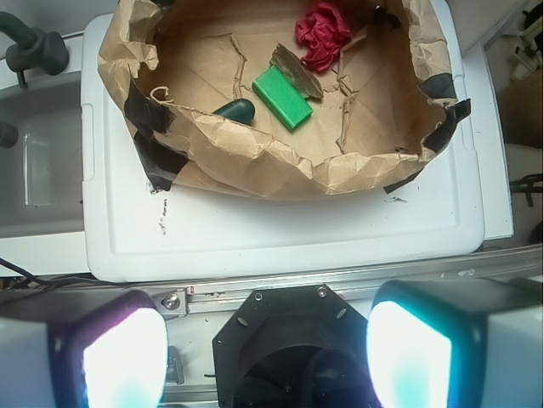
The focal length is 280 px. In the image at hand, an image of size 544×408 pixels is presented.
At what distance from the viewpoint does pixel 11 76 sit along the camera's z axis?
287mm

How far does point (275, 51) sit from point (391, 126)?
0.138m

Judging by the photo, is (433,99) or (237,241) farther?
(237,241)

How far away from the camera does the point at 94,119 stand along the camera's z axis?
281 millimetres

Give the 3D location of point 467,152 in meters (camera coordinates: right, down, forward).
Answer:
(0.217, -0.058, 0.277)

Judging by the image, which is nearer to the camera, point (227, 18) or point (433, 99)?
point (433, 99)

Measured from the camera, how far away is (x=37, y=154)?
28.2 cm

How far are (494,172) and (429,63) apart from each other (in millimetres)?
172

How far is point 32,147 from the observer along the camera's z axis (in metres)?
0.283

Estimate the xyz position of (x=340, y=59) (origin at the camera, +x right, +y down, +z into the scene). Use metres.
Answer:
(0.083, -0.150, 0.276)

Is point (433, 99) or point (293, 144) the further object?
point (293, 144)

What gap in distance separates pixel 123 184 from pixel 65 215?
0.232ft

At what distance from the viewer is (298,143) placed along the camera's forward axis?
0.920ft

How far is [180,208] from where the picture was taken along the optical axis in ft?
0.906

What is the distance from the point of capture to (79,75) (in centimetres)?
28.5

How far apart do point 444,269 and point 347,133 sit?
0.168 metres

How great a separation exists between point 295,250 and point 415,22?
0.209 m

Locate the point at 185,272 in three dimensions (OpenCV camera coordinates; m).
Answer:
(-0.071, 0.063, 0.273)

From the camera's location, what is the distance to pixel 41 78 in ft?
0.937

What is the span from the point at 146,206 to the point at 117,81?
0.130 m

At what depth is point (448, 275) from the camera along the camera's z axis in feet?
0.885
